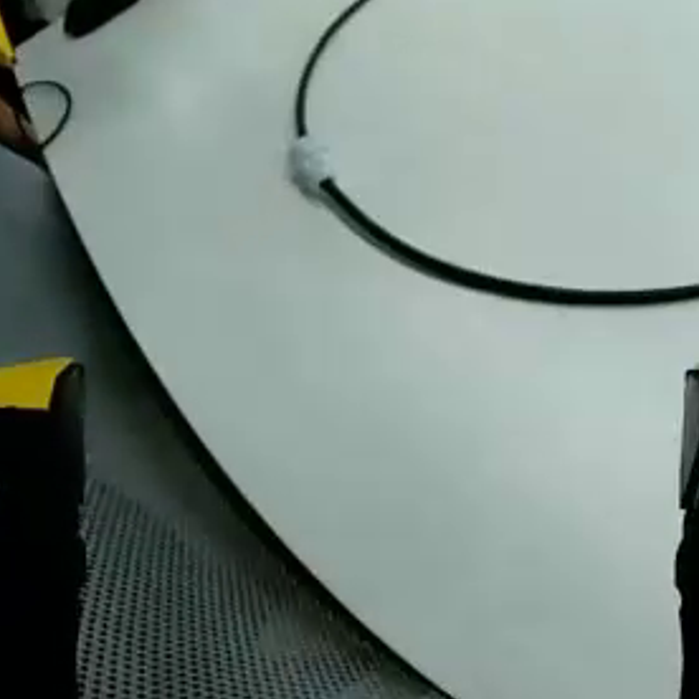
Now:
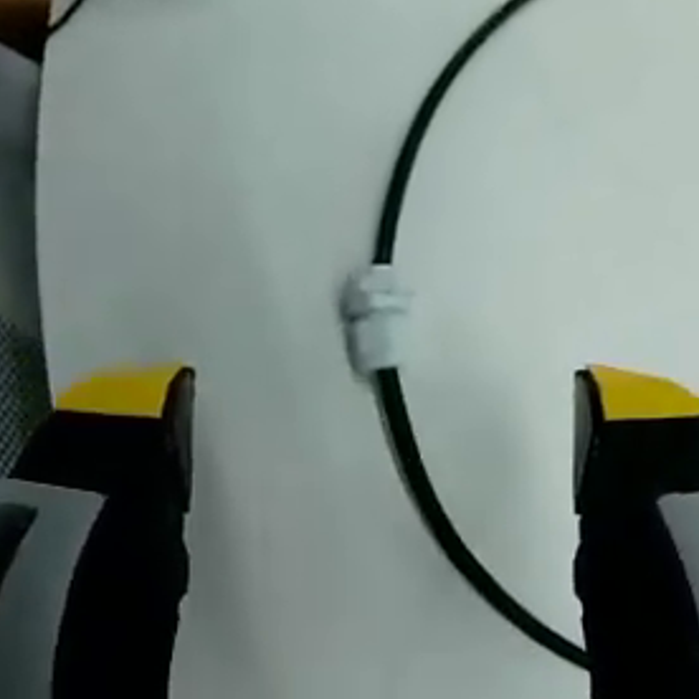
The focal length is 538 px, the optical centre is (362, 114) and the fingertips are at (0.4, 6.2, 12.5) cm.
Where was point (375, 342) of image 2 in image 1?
[314, 166]
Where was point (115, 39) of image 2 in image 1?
[97, 134]
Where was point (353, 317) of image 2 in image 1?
[297, 167]
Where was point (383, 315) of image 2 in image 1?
[315, 153]
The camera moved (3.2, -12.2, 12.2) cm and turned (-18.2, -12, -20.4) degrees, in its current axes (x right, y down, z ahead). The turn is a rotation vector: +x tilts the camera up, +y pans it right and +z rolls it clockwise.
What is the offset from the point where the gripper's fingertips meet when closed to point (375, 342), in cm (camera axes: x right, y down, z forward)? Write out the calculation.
In image 1: (314, 166)
Lens distortion: large, but it mostly cancels out here
With the camera's turn undone = (314, 166) rotated by (18.2, 12, 20.4) degrees = (441, -4)
Shift in y = -4 − 342 = -346 px
Pixels from centre = -4 − 114 = -118 px
Depth = (focal length × move down − pixels from centre × move ahead) / shift = (538 × (-12.2) − (-118) × 12.2) / (-346) = (-6563.6 − (-1439.6)) / (-346) = -5124 / (-346) = 14.8 cm
Right of the camera ≈ 0.4 cm
Down from the camera ≈ 6.7 cm
Offset = (right, down, depth) − fingertips = (0.4, 6.7, 14.8) − (0.4, 6.2, 12.5) = (0.0, 0.5, 2.3) cm
Would the fingertips close on that exact spot? no
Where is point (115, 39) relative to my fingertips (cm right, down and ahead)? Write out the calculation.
In image 1: (97, 134)
Lens distortion: large, but it mostly cancels out here
With the camera's turn undone = (97, 134) rotated by (18.2, 12, 20.4) degrees = (252, -108)
Shift in y = -108 − 39 = -147 px
Pixels from centre = -108 − 114 = -222 px
Depth = (focal length × move down − pixels from centre × move ahead) / shift = (538 × (-12.2) − (-222) × 12.2) / (-147) = (-6563.6 − (-2708.4)) / (-147) = -3855.2 / (-147) = 26.2 cm
Right of the camera ≈ -13.1 cm
Down from the camera ≈ -4.0 cm
Offset = (right, down, depth) − fingertips = (-13.1, -4.0, 26.2) − (0.4, 6.2, 12.5) = (-13.5, -10.2, 13.7) cm
Would the fingertips close on that exact spot? no
